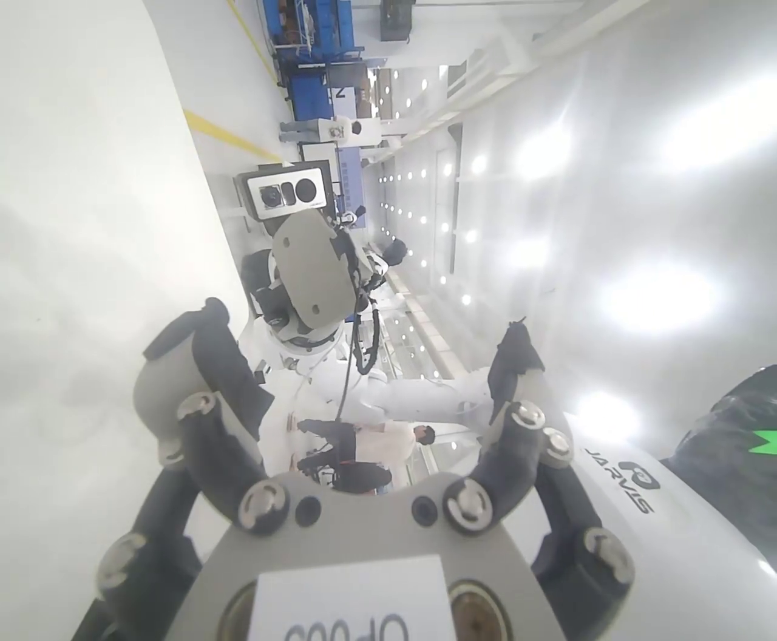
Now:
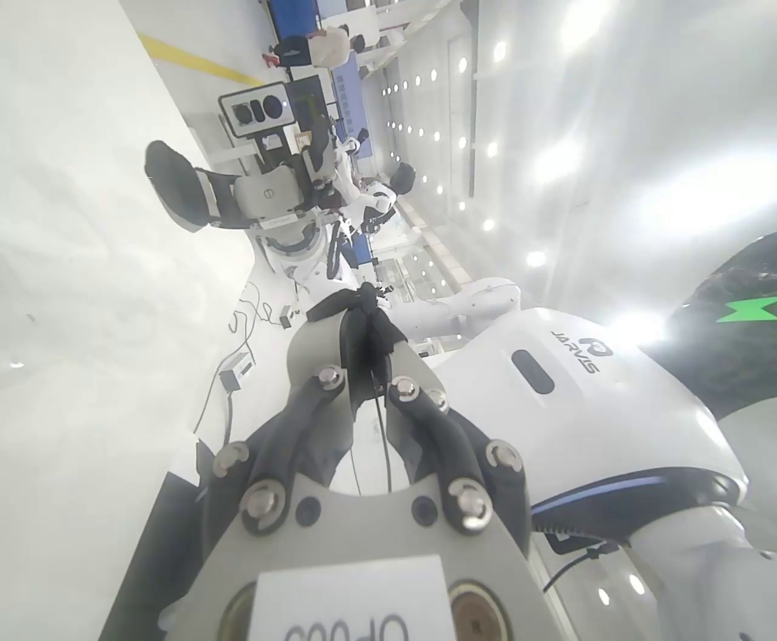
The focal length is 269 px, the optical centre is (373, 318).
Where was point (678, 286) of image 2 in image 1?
[641, 376]
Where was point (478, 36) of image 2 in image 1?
[461, 151]
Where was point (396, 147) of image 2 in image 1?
[387, 224]
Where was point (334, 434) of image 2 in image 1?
moved
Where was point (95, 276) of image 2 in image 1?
[66, 345]
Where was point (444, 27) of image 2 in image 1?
[433, 140]
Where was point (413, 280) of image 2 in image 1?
[392, 342]
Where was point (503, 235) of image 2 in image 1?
[480, 310]
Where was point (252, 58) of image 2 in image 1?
[268, 133]
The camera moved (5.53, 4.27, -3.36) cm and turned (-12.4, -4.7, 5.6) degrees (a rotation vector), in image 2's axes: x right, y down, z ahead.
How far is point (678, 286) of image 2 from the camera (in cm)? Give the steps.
Same point in image 1: (641, 376)
Lens distortion: small
Without the rotation = (641, 376) rotated by (12.4, 4.7, -5.6) degrees = (687, 290)
Parallax in x = 687 - 678 = 9 px, too small to triangulate
Depth by eye ≈ 294.6 cm
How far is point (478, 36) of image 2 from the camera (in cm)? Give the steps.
Same point in image 1: (461, 151)
Lens distortion: small
Without the rotation = (461, 151) rotated by (12.4, 4.7, -5.6) degrees = (482, 37)
Parallax in x = 482 - 478 = 4 px, too small to triangulate
Depth by eye ≈ 454.2 cm
